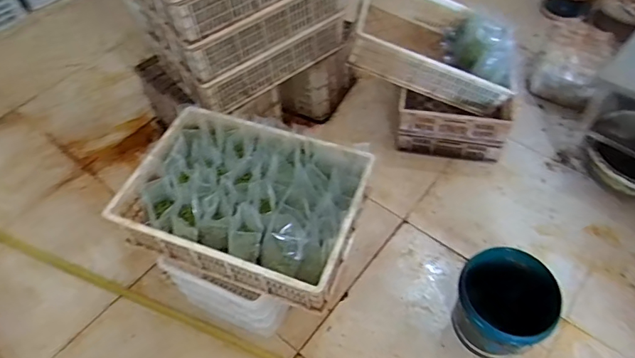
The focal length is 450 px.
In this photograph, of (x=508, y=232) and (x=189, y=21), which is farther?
(x=508, y=232)

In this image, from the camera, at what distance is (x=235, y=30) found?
1406 mm

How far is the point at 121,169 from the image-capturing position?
1902 millimetres

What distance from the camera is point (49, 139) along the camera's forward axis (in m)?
1.98

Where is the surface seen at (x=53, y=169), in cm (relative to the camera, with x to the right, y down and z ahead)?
(-109.1, -4.0, 187.8)

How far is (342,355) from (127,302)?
70.5 cm

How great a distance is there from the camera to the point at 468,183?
5.665ft

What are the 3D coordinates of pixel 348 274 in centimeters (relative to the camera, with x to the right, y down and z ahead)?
(10.4, 32.0, 153.1)

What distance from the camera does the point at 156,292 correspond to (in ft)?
5.24

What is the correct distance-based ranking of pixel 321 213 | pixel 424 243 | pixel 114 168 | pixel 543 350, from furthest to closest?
pixel 114 168 > pixel 424 243 > pixel 543 350 > pixel 321 213

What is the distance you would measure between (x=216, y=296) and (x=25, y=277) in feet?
2.31

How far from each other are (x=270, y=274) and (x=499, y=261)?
0.68 meters

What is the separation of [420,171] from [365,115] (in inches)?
13.90

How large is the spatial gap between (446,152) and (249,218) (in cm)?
97.9

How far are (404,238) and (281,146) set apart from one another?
619mm

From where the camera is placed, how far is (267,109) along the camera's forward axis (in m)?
1.75

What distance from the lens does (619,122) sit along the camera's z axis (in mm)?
1788

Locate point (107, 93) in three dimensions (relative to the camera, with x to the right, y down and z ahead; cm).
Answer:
(-96.3, -39.3, 206.7)

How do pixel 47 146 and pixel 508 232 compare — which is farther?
pixel 47 146

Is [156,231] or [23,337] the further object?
[23,337]

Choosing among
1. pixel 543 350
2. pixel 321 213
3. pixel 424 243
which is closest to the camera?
pixel 321 213

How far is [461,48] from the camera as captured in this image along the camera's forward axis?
1847 mm

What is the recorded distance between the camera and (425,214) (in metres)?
1.68
